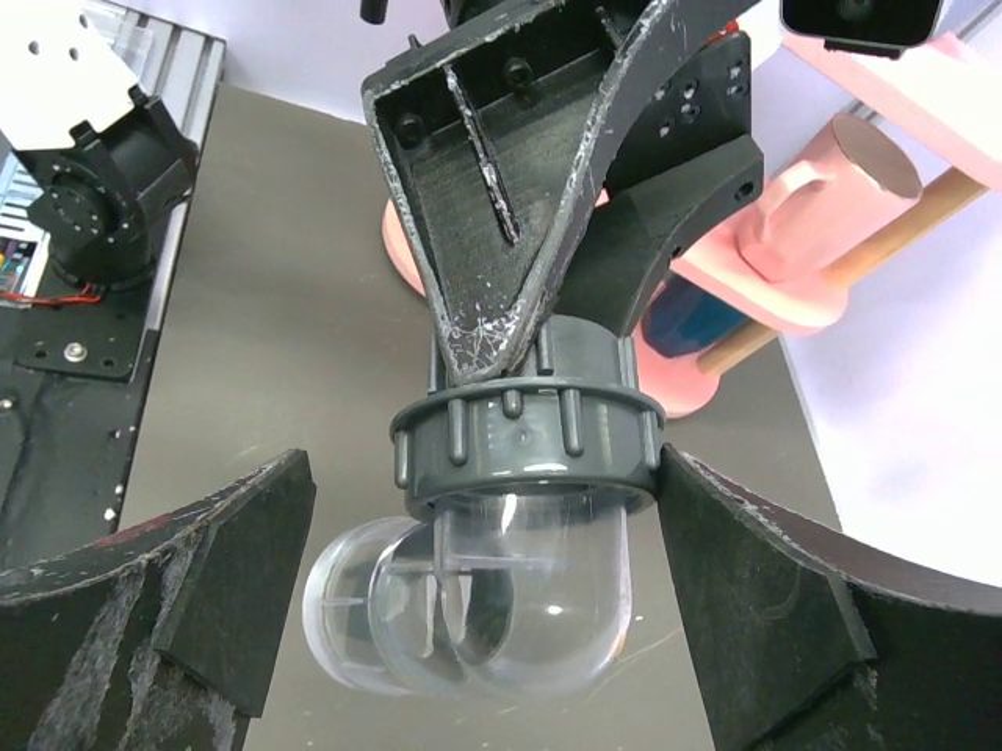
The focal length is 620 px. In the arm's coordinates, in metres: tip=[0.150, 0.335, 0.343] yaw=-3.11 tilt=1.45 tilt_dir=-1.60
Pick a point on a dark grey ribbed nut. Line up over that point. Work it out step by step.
Dark grey ribbed nut: pixel (517, 454)
Spot straight below the gripper: (485, 463)
Gap right in the picture ≈ -0.003 m
Gap up in the picture ≈ -0.008 m
Picture right, in the arm's axes = (cos(yaw), sin(yaw)) = (cos(-3.11), sin(-3.11)) = (-1.000, -0.032)
Picture up, in the arm's axes = (-sin(yaw), cos(yaw)) = (0.032, -1.000)
Move = gap right × picture right + gap up × picture up = -0.003 × (-1.000, -0.032) + (-0.008) × (0.032, -1.000) = (0.003, 0.008) m
Goal = tip + move = (0.150, 0.335) + (0.003, 0.008) = (0.153, 0.343) m
Length of the move = √(0.003² + 0.008²) = 0.009 m
Already lined up (within 0.02 m)? 0.009 < 0.02, so yes
